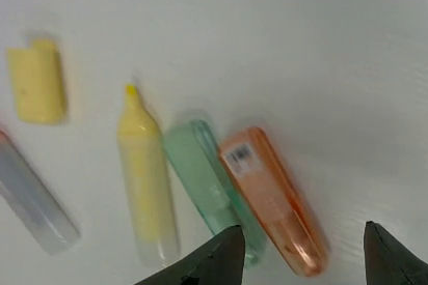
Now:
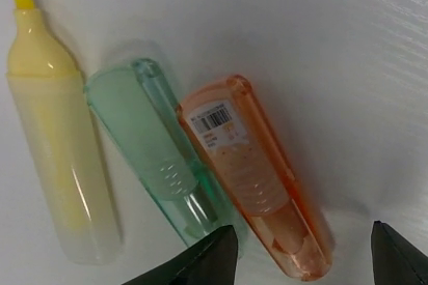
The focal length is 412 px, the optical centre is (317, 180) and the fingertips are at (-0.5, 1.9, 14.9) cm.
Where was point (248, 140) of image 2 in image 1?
[262, 167]
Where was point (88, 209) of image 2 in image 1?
[157, 224]
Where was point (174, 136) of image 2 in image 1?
[215, 170]
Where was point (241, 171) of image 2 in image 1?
[258, 190]
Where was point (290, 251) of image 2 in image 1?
[295, 251]
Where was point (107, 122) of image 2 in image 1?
[173, 162]
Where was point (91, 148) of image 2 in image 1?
[162, 181]
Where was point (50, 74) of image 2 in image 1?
[141, 133]
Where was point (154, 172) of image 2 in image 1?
[202, 195]
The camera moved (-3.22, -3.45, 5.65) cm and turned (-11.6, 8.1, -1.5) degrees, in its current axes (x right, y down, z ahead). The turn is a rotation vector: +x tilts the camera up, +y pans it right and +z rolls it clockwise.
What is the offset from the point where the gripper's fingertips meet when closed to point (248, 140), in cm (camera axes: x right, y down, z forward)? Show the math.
Same point in image 1: (262, 167)
Lens distortion: small
With the camera's turn undone = (262, 167) rotated by (11.6, -8.1, 1.5) degrees = (200, 78)
Disparity in y = 78 − 140 = -62 px
Pixels from centre = 78 − 180 = -102 px
Depth = (focal length × move down − pixels from centre × move ahead) ÷ disparity = (412 × (-3.45) − (-102) × 5.65) ÷ (-62) = (-1421.4 − (-576.3)) ÷ (-62) = -845.1 ÷ (-62) = 13.6 cm
Right of the camera = (x − centre x) × depth ÷ focal length = (248 − 317) × 13.6 ÷ 412 = -2.3 cm
Down from the camera = (y − centre y) × depth ÷ focal length = (140 − 180) × 13.6 ÷ 412 = -1.3 cm
From the fingertips = (right, down, depth) − fingertips = (-2.3, -1.3, 13.6) − (-0.5, 1.9, 14.9) = (-1.8, -3.2, -1.3) cm
Between the fingers? no
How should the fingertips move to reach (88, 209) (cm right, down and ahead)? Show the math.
Same point in image 1: (157, 224)
Lens distortion: small
With the camera's turn undone = (157, 224) rotated by (11.6, -8.1, 1.5) degrees = (85, 135)
Disparity in y = 135 − 209 = -74 px
Pixels from centre = 135 − 180 = -45 px
Depth = (focal length × move down − pixels from centre × move ahead) ÷ disparity = (412 × (-3.45) − (-45) × 5.65) ÷ (-74) = (-1421.4 − (-254.25)) ÷ (-74) = -1167.15 ÷ (-74) = 15.8 cm
Right of the camera = (x − centre x) × depth ÷ focal length = (88 − 317) × 15.8 ÷ 412 = -8.8 cm
Down from the camera = (y − centre y) × depth ÷ focal length = (209 − 180) × 15.8 ÷ 412 = 1.1 cm
From the fingertips = (right, down, depth) − fingertips = (-8.8, 1.1, 15.8) − (-0.5, 1.9, 14.9) = (-8.3, -0.8, 0.9) cm
Between the fingers? no
